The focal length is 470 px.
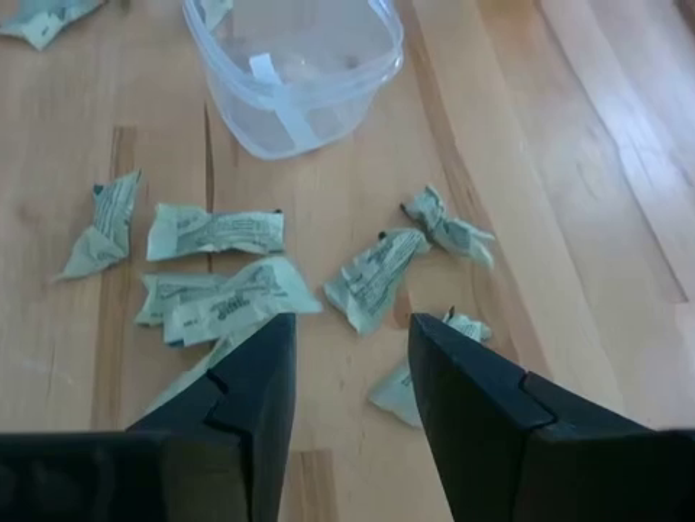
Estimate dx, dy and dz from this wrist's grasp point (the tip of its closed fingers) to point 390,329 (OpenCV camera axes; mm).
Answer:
(15, 11, 95)

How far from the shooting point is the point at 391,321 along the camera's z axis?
0.206 m

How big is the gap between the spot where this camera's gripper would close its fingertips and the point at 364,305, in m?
0.091

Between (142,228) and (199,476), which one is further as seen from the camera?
(142,228)

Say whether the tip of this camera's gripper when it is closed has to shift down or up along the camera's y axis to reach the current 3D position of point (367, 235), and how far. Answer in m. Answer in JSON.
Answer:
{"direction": "up", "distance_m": 0.030}

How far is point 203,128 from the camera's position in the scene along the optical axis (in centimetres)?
22.9

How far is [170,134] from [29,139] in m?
0.063

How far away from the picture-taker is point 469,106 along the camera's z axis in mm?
272

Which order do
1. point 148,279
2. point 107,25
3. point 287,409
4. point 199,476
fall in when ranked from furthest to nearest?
point 107,25
point 148,279
point 287,409
point 199,476

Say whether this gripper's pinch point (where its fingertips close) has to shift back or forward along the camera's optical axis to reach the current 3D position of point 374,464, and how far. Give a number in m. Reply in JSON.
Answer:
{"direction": "forward", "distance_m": 0.070}

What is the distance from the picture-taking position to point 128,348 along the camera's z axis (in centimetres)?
17.9

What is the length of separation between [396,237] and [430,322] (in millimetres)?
114

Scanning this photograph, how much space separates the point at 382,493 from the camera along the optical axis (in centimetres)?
17.6

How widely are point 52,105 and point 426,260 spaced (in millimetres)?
194

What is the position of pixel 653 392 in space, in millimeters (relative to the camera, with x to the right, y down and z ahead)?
(136, 58, 217)

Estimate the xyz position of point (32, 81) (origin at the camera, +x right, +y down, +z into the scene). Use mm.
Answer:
(-155, -88, 221)

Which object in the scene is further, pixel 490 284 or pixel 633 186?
pixel 633 186

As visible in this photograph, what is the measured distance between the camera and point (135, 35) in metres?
0.246

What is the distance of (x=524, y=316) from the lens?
220 mm

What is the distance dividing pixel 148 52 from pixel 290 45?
0.077 m

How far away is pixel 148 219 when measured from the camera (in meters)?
0.203

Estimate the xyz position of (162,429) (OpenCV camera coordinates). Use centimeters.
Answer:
(-2.3, 2.1, 5.6)

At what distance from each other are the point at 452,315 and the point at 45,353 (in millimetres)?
164

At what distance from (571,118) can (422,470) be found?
0.218m

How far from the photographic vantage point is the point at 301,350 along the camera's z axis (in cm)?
19.3

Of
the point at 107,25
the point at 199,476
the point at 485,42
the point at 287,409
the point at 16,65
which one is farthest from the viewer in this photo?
the point at 485,42

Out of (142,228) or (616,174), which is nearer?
(142,228)
